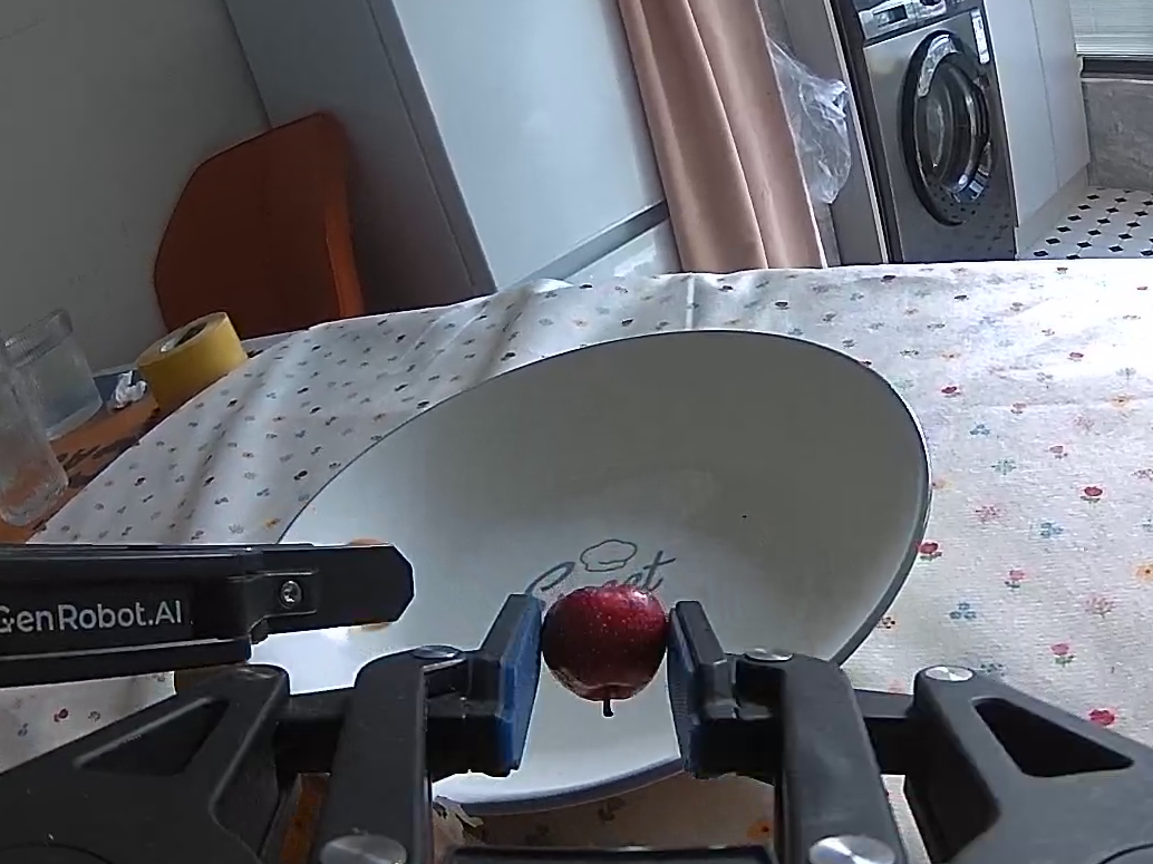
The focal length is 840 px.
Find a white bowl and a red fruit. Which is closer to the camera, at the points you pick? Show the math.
White bowl: pixel (748, 473), depth ~ 26.9 cm
Red fruit: pixel (599, 634), depth ~ 12.3 cm
Compare the depths: 12.3 < 26.9
Closer to the camera: red fruit
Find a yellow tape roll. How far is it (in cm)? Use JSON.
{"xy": [191, 358], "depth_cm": 53.5}
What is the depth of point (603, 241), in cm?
115.6
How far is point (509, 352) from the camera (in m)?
0.413
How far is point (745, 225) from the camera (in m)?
1.221
